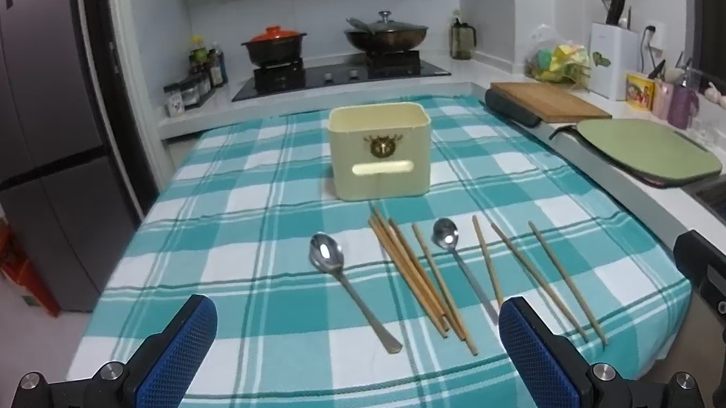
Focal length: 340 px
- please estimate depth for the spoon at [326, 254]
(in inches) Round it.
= 17
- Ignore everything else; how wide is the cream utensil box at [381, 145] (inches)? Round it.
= 6
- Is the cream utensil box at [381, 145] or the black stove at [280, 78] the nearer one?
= cream utensil box
